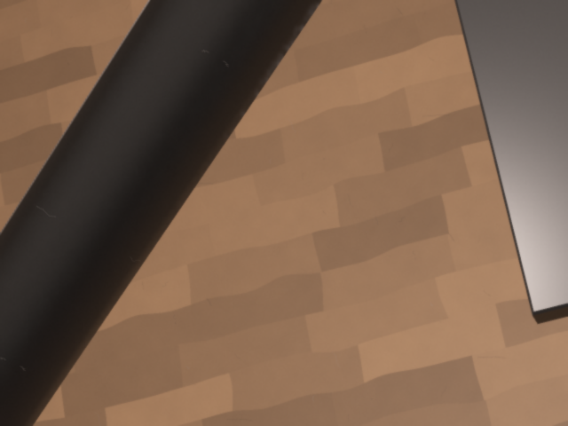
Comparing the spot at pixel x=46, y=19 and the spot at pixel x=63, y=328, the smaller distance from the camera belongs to the spot at pixel x=63, y=328.
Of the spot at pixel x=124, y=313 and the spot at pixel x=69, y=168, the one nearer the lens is the spot at pixel x=69, y=168.
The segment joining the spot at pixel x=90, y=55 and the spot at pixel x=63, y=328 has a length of 60 inches.
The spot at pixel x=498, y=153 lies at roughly 38 inches from the camera.
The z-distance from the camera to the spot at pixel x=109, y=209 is 17 inches.
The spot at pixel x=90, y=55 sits 77 inches from the camera.
